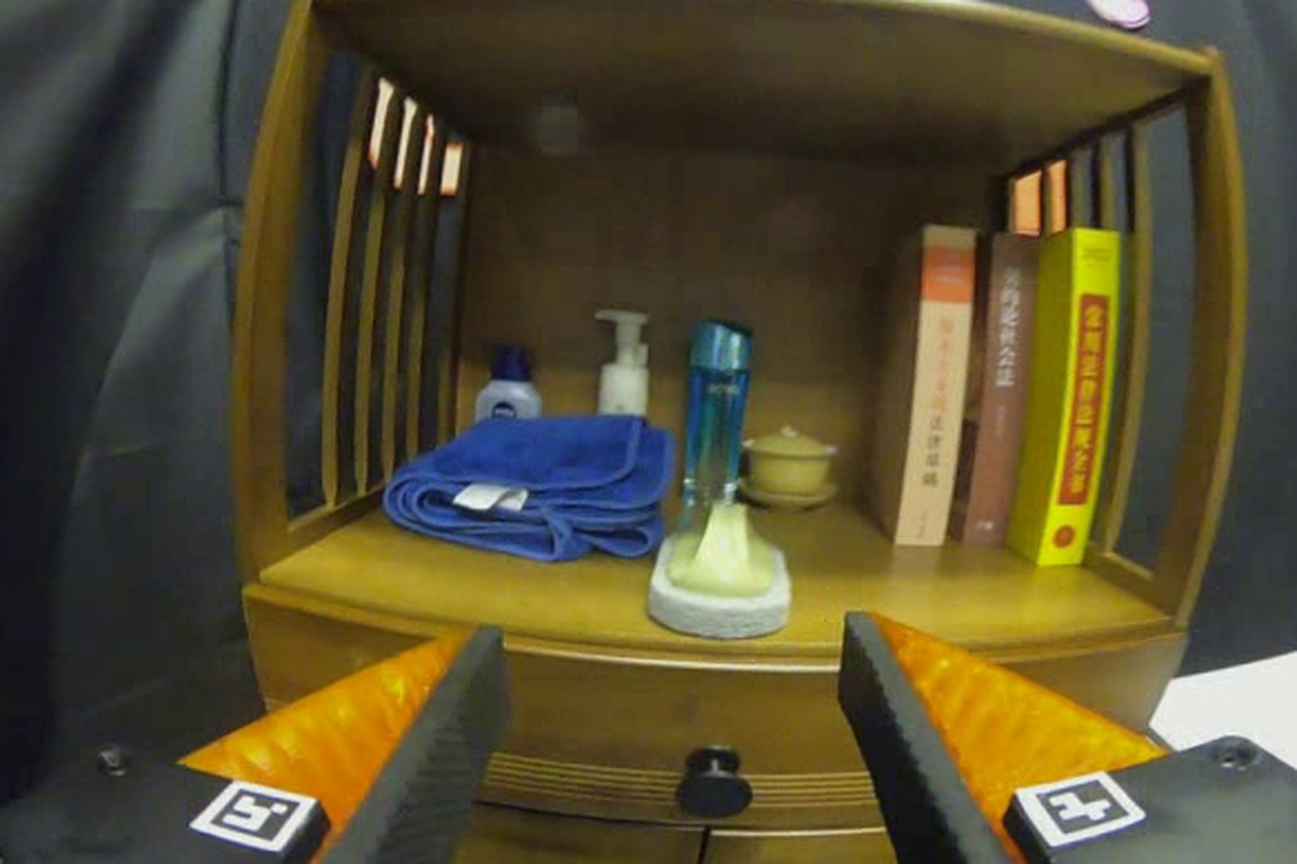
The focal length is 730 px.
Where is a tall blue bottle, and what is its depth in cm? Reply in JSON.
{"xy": [714, 405], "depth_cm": 66.2}
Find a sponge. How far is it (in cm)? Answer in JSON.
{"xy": [716, 587], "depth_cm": 36.4}
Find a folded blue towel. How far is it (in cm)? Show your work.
Location: (534, 485)
Edges: (385, 487), (669, 487)
Size in pixels = 669 - 385 = 284 px
Actual size ≈ 20.2 cm
Depth = focal length * actual size / size in pixels = 730 * 20.2 / 284 = 51.9 cm
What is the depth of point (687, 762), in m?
0.329
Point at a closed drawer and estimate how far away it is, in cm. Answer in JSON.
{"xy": [649, 734], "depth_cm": 33.8}
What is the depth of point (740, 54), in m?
0.452
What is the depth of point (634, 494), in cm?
49.6
